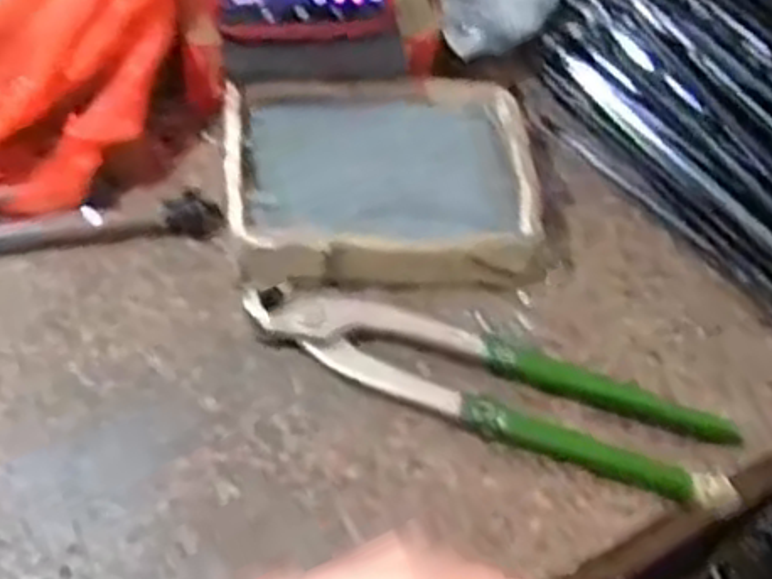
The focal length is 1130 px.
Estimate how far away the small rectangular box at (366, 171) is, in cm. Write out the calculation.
Endpoints: (224, 191), (540, 181)
Real span ≈ 13.8 cm
Apparent span = √((540 − 224)² + (191 − 181)²) = 316 px
Distance = focal length × real span / apparent span = 1130 × 13.8 / 316 = 49.3 cm
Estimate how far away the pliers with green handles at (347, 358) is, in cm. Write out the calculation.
Endpoints: (243, 293), (730, 483)
Real span ≈ 20.9 cm
Apparent span = √((730 − 243)² + (483 − 293)²) = 523 px
Distance = focal length × real span / apparent span = 1130 × 20.9 / 523 = 45.2 cm
